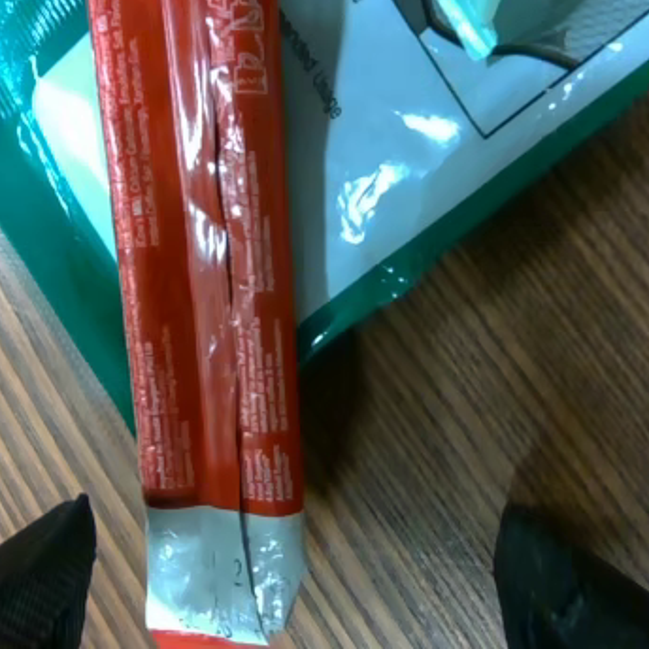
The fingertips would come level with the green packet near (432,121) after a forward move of 5 mm.
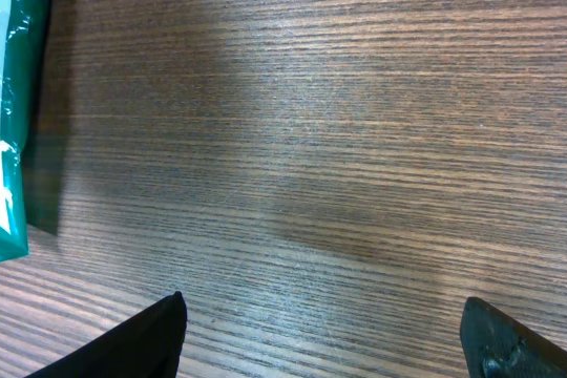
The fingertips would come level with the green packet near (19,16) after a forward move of 72 mm.
